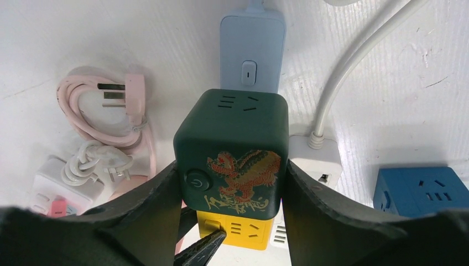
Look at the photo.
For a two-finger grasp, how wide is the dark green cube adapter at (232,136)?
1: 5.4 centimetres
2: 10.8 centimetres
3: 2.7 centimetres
1
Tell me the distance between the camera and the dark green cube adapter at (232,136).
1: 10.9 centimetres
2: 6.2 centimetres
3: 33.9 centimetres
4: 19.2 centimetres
1
